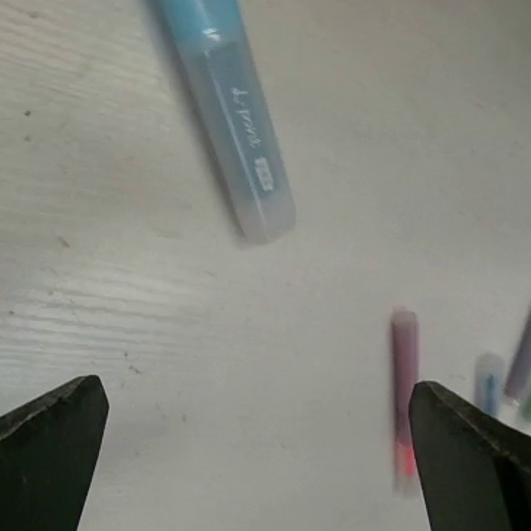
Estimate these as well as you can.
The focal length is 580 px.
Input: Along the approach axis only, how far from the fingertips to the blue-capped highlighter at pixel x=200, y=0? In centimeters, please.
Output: Still 10.5 centimeters.
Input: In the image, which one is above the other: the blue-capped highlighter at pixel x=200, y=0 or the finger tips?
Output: In the image, the blue-capped highlighter at pixel x=200, y=0 is above the finger tips.
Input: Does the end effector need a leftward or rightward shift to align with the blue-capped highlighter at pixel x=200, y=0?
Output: Left!
